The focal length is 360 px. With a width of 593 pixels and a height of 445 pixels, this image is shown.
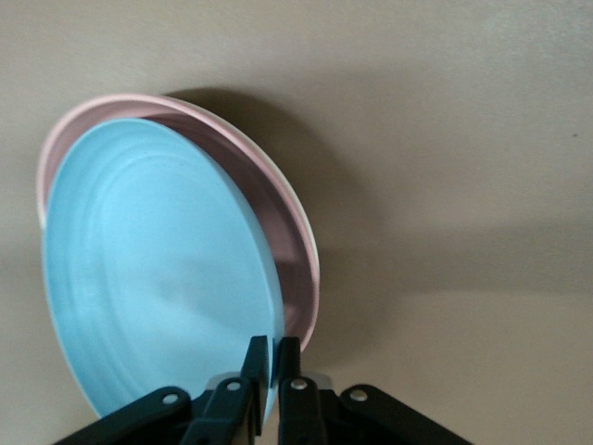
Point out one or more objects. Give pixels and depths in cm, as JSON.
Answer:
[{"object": "pink plate", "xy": [288, 270], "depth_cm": 20.6}, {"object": "blue plate", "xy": [157, 277], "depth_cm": 20.9}]

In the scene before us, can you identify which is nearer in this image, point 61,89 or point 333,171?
point 333,171

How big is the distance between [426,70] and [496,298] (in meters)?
0.135

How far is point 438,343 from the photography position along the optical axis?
233mm

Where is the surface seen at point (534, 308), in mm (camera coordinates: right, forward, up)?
(137, 207, -49)

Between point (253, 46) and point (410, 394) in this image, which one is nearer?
point (253, 46)

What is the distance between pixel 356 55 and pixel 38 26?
0.197 metres

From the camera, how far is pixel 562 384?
0.726ft

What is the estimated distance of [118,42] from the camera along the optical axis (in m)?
0.210

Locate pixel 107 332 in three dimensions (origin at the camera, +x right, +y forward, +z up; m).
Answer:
(-0.123, 0.228, -0.070)

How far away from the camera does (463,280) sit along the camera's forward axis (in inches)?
8.32

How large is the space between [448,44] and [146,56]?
0.165 metres

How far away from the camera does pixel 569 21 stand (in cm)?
15.3

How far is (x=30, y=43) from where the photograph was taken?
22.5 centimetres

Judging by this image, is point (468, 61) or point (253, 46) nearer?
point (468, 61)

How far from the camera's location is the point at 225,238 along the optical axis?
18.0 cm

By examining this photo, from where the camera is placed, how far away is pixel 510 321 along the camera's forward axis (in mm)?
214

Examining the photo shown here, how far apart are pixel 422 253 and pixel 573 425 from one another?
155 millimetres
